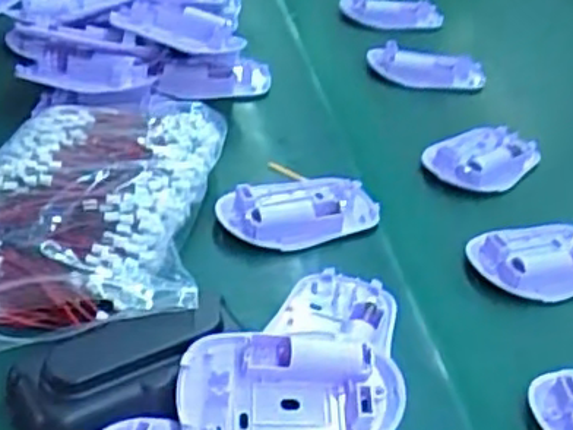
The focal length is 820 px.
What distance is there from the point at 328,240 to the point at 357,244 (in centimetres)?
1.7

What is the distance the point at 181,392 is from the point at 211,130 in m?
0.19

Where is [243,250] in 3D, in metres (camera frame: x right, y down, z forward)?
(-0.024, 0.020, 0.460)

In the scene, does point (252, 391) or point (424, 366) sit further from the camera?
point (424, 366)

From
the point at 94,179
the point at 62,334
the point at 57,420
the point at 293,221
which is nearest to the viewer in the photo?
the point at 57,420

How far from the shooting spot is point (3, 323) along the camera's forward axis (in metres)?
0.39

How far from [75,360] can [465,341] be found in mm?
200

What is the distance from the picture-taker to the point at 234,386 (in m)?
0.35

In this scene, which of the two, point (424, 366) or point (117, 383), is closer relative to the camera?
point (117, 383)

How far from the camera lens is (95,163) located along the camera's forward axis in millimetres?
443

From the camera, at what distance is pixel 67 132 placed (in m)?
0.47

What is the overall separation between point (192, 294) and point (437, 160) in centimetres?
23.1

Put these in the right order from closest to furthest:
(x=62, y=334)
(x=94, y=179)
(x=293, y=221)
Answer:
(x=62, y=334) < (x=94, y=179) < (x=293, y=221)

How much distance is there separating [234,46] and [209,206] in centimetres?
15.2

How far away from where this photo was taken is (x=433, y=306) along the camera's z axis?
441mm

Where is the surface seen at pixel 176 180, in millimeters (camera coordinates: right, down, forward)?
(-61, -19, 450)

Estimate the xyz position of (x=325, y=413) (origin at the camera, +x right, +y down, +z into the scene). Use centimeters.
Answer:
(1.7, 8.6, 35.7)

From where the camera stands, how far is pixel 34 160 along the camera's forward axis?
1.442 ft

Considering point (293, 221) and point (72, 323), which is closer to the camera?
point (72, 323)

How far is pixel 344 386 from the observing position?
35.7 cm

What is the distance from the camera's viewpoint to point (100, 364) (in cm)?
35.1

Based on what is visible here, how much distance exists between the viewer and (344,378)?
0.36 metres

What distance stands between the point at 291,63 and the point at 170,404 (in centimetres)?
35.1
